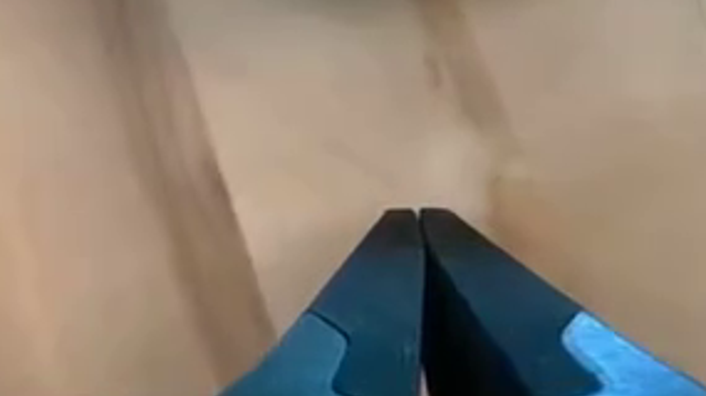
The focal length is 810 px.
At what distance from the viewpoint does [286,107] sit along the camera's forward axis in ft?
0.39

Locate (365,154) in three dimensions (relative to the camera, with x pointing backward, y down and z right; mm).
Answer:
(-116, -6, 2)

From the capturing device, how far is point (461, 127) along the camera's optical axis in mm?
110

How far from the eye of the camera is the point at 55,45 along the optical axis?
136 mm

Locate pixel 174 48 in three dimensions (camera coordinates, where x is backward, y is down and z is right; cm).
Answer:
(-12.7, -2.4, -2.9)

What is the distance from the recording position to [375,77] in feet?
0.38

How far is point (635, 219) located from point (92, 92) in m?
0.09

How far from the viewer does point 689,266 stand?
0.10 meters

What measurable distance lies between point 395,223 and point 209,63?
0.04 meters

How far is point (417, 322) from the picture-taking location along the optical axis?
0.244ft

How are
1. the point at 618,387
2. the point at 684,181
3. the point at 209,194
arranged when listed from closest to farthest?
the point at 618,387 < the point at 684,181 < the point at 209,194

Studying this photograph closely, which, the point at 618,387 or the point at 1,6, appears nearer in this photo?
the point at 618,387

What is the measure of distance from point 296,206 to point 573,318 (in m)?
0.05

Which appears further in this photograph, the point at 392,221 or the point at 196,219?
the point at 196,219

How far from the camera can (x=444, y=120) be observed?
11.1 cm

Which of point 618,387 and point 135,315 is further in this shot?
point 135,315

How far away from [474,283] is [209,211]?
5.5 centimetres

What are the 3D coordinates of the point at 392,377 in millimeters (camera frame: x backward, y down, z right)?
(-65, 14, 3)

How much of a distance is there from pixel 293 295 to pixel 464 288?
4.3 cm

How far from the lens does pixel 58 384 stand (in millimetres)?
135

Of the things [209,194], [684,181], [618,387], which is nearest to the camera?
[618,387]

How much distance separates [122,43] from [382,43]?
0.05m

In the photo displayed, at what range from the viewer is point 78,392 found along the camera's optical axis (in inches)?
5.25
